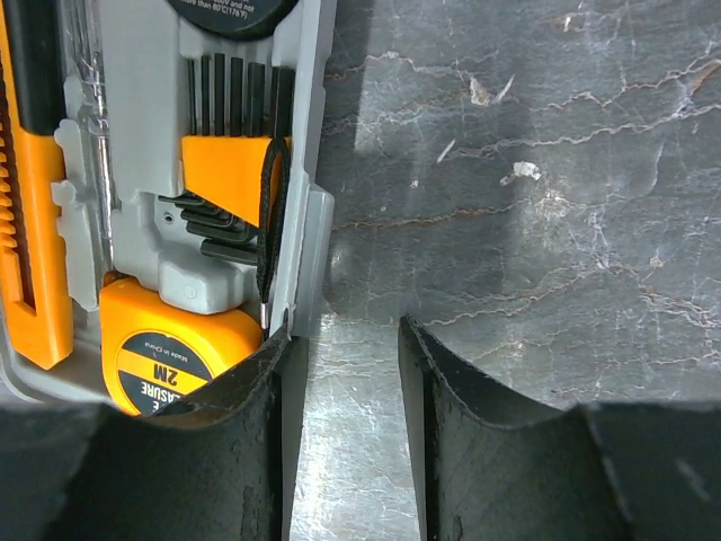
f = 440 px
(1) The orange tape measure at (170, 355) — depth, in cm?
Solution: around 14.7 centimeters
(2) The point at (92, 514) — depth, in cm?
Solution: around 3.2 centimeters
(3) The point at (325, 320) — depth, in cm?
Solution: around 16.1 centimeters
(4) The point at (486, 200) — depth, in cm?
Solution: around 13.2 centimeters
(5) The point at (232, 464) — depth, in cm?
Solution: around 5.6 centimeters
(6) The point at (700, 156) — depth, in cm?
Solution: around 11.4 centimeters
